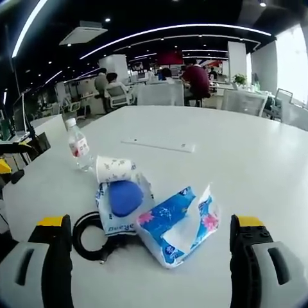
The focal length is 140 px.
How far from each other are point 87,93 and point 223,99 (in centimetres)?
530.3

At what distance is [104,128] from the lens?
0.754 metres

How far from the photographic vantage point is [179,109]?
918 mm

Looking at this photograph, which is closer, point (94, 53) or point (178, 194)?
point (178, 194)

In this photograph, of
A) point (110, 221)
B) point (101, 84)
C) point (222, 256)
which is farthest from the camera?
point (101, 84)

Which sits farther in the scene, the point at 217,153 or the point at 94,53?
the point at 94,53

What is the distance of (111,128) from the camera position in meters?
0.731

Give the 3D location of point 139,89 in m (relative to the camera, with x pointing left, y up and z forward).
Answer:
(0.136, 0.638, 1.226)

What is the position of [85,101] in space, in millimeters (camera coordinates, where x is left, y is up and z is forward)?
(2376, 1860, 4074)

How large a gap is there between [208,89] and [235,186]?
8.192 ft

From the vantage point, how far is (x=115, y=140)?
0.592 meters

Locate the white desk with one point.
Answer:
[264, 161]

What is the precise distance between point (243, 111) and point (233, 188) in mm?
962

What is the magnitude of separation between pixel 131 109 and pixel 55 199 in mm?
882

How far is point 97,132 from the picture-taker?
0.706 meters

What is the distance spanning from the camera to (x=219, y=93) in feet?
7.926

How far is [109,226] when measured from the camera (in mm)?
221

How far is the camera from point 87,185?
1.193 ft
